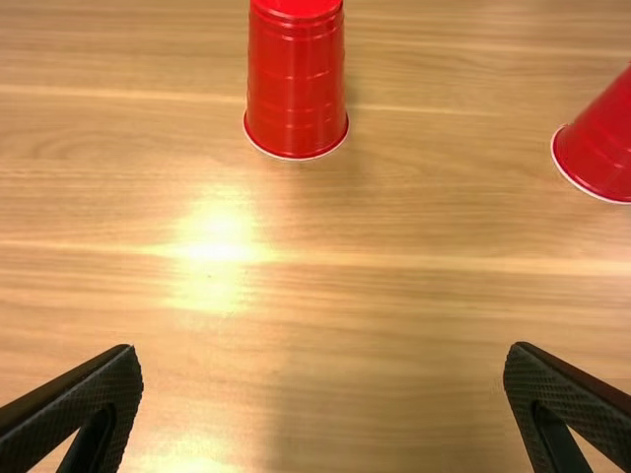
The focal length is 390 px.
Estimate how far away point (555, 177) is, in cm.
33.5
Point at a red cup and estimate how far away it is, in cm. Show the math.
Location: (297, 118)
Edge pixels: (248, 79), (343, 79)
Apparent size = 343 - 248 = 95 px
True size: about 7.2 cm
Distance = focal length * true size / apparent size = 390 * 7.2 / 95 = 29.6 cm
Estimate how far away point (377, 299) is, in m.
0.268
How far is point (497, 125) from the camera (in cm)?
36.6
